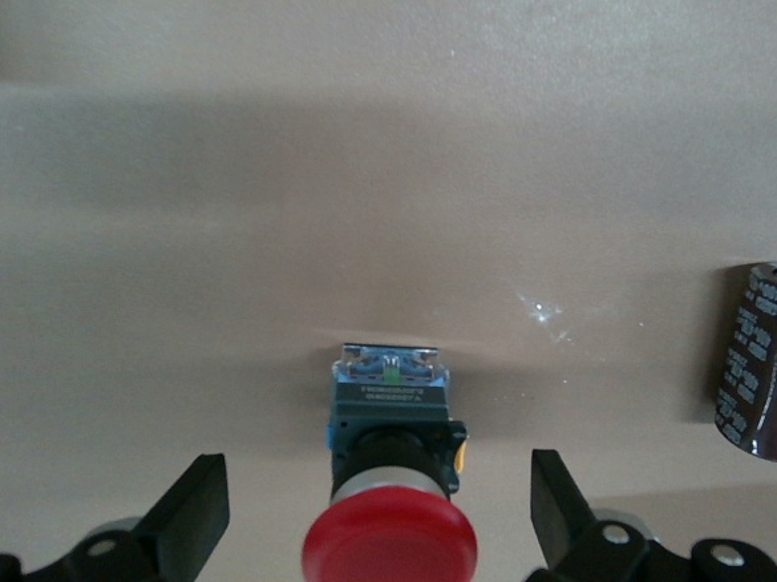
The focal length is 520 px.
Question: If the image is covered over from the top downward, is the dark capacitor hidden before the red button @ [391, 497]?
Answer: Yes.

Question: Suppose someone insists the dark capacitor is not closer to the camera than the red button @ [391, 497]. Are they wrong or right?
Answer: Right.

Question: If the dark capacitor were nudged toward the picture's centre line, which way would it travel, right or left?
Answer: Left.

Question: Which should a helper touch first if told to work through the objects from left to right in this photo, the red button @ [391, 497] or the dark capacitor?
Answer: The red button.

